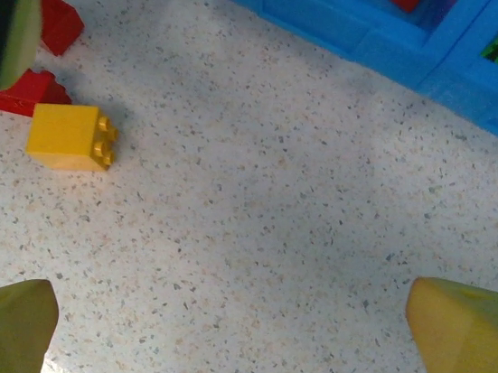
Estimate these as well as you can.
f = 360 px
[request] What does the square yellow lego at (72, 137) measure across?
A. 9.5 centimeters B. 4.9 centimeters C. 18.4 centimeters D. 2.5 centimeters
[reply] B.
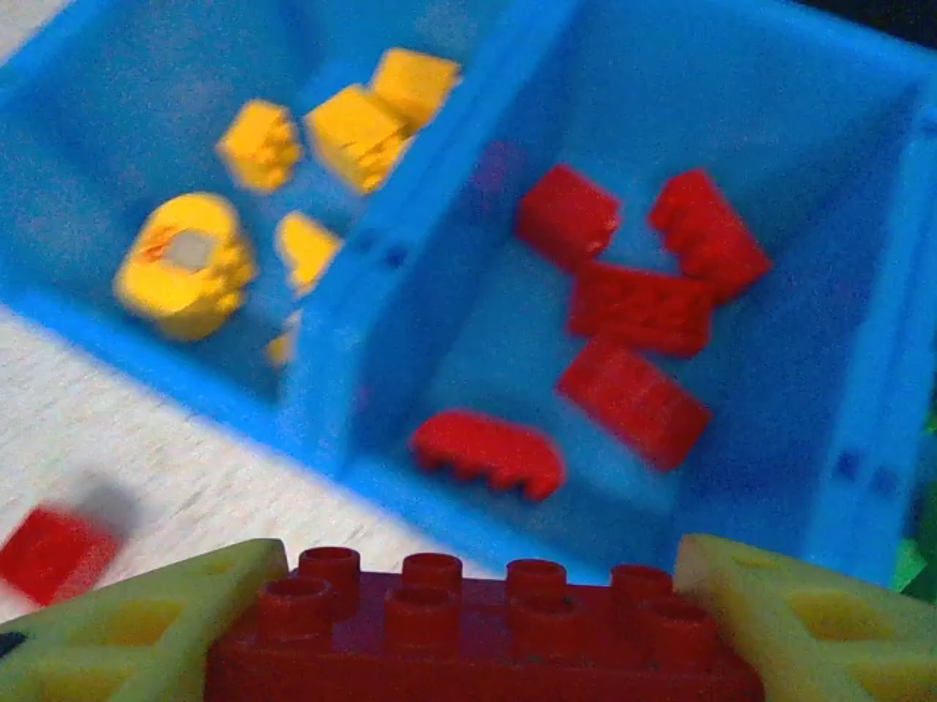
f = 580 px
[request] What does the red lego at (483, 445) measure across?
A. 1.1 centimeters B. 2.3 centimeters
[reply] B.
